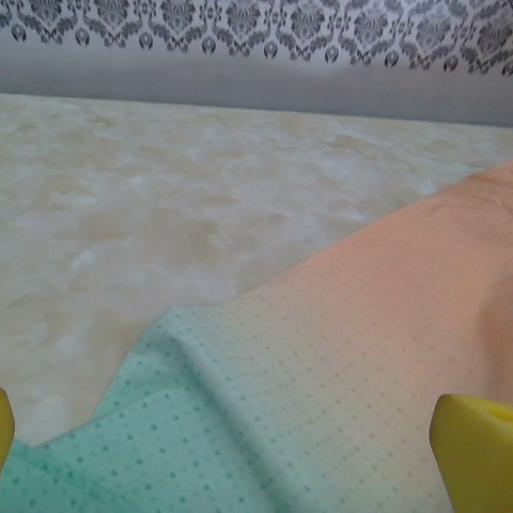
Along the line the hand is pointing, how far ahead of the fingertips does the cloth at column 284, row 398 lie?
About 2.4 in
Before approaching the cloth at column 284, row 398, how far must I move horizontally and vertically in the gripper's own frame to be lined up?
Right by 1.0 in, down by 2.2 in
